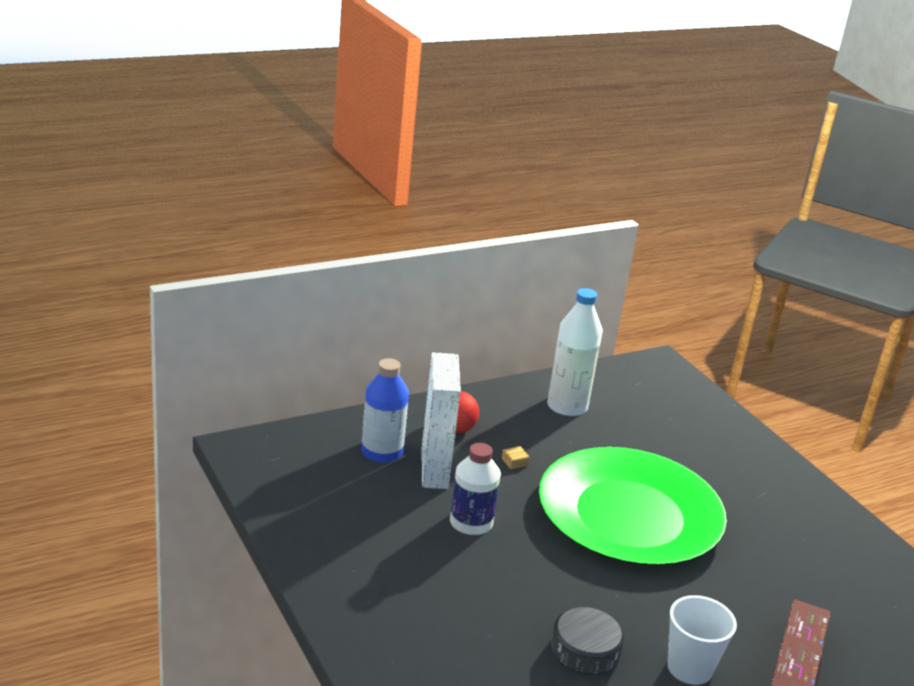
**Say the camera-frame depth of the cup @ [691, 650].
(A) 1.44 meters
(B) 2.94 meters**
(A) 1.44 meters

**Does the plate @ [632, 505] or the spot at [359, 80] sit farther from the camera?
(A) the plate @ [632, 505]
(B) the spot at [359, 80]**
(B) the spot at [359, 80]

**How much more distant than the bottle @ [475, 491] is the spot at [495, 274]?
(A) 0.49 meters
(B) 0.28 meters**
(A) 0.49 meters

